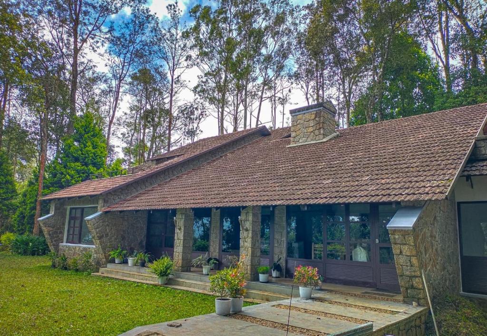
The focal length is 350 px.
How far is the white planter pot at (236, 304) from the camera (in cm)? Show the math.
Edge pixels: (236, 297), (236, 313)
True size: about 28.9 cm
Size in pixels = 313 - 297 = 16 px
Depth = focal length * true size / size in pixels = 350 * 28.9 / 16 = 632.2 cm
